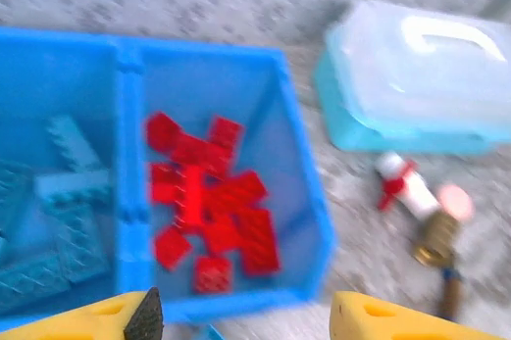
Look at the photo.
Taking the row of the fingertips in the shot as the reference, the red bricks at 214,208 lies above it.
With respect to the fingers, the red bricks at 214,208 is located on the left.
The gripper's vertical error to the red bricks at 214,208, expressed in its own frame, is 0.13 m down.
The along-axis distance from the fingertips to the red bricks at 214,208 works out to 0.26 m.
